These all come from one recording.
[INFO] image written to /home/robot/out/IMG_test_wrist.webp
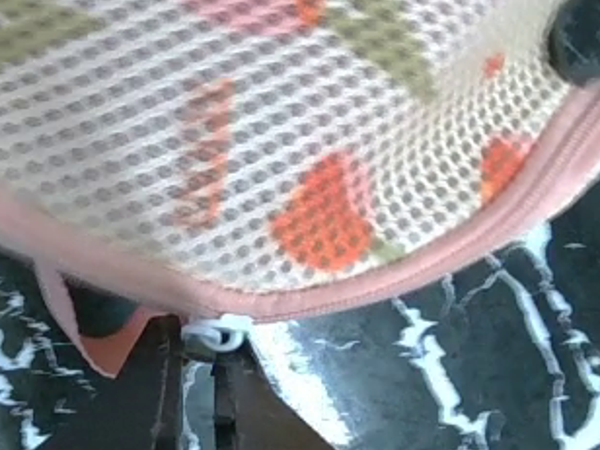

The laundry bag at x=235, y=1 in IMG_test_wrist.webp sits 4.6 in from the camera.
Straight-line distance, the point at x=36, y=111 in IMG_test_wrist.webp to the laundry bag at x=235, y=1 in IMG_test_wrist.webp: 1.4 in.
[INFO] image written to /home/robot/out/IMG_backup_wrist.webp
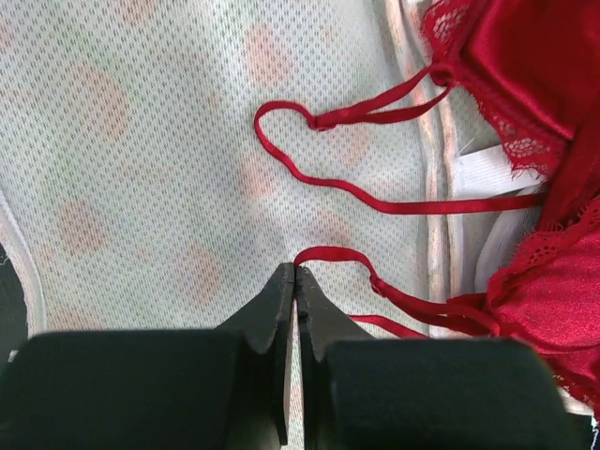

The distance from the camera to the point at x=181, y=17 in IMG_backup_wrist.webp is 5.8 in.
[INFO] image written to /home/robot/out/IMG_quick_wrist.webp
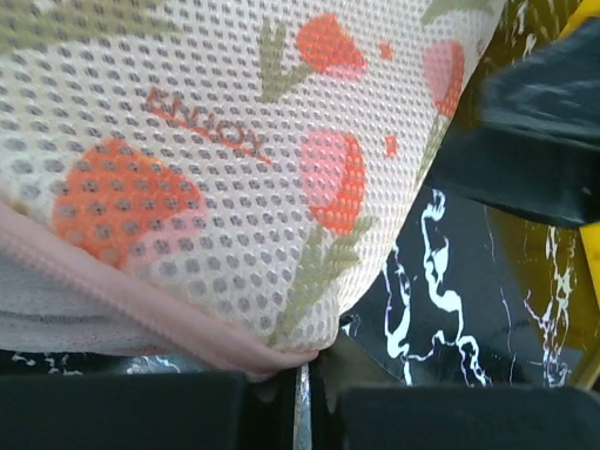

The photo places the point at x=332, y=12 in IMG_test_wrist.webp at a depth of 4.8 in.
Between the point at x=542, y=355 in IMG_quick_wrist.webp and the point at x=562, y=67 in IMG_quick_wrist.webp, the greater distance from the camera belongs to the point at x=542, y=355 in IMG_quick_wrist.webp.
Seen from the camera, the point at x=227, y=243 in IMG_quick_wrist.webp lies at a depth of 3.6 in.
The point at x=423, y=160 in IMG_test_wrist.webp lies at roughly 5.3 in from the camera.
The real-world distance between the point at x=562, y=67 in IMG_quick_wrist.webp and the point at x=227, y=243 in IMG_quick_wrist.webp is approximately 4.1 in.
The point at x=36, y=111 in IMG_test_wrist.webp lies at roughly 4.5 in from the camera.
